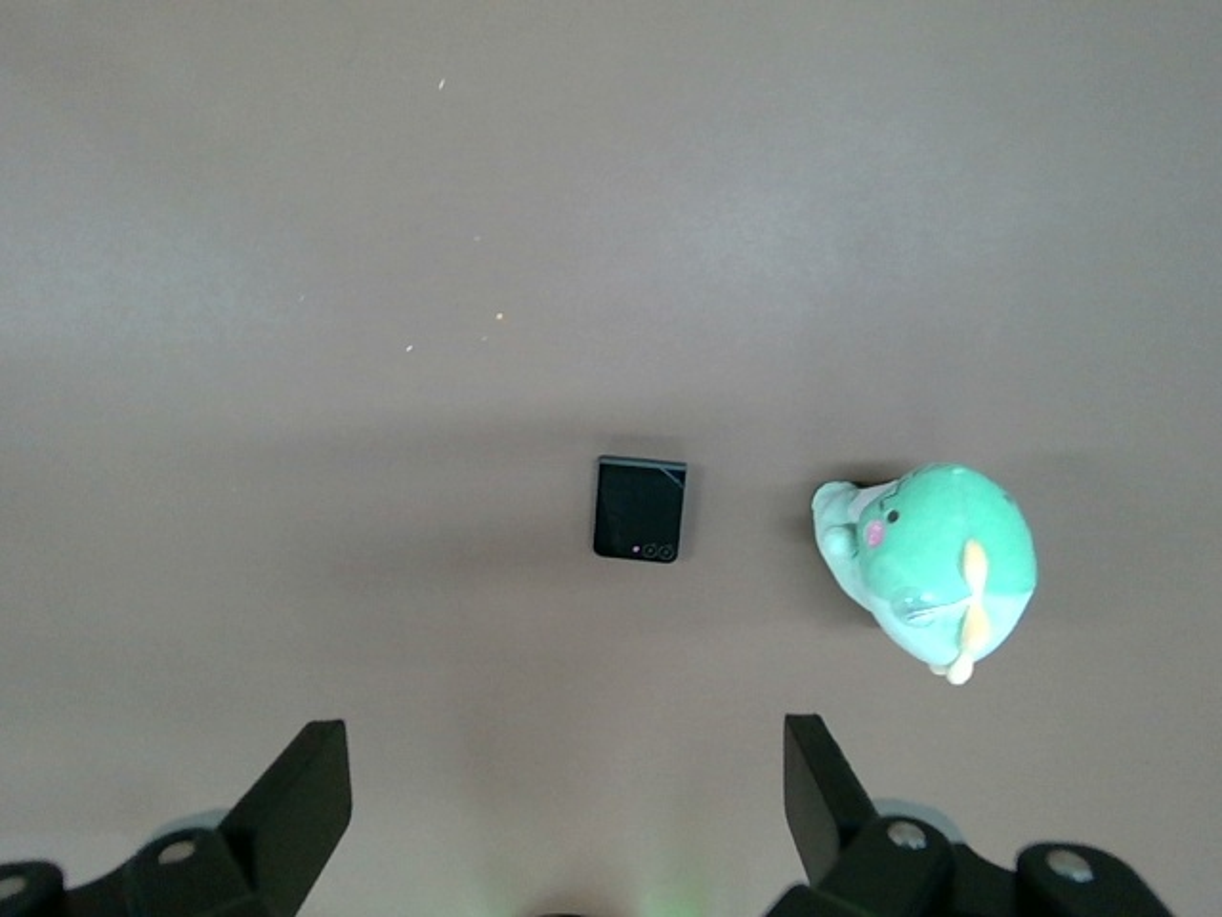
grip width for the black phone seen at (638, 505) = 0.07 m.
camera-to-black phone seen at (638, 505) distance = 0.61 m.
